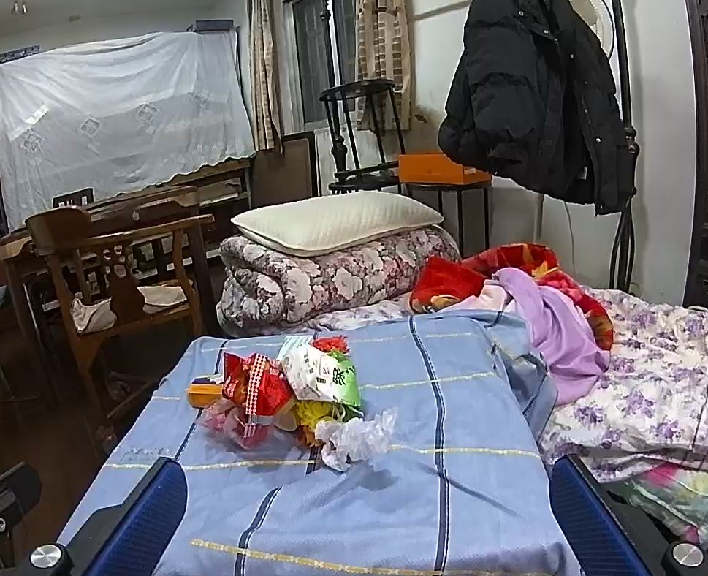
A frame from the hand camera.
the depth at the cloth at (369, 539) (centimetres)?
about 32.8 centimetres
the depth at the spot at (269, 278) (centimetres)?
about 134.5 centimetres
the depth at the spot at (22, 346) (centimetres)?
about 230.0 centimetres
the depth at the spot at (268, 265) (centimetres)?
about 134.3 centimetres
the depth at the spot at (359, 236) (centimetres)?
about 147.6 centimetres
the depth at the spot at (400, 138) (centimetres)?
about 204.0 centimetres
